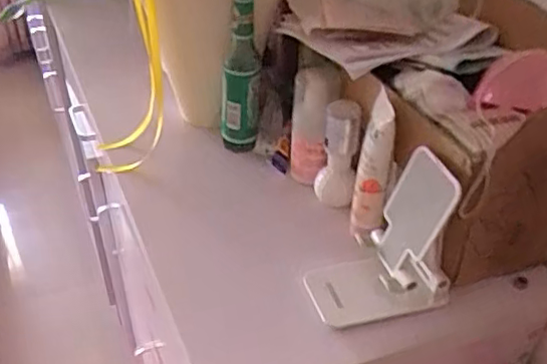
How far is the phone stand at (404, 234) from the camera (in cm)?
46.9
